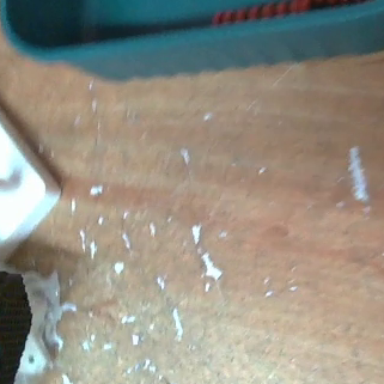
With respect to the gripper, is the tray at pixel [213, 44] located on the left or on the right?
left
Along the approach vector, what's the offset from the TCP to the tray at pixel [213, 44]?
0.139 metres
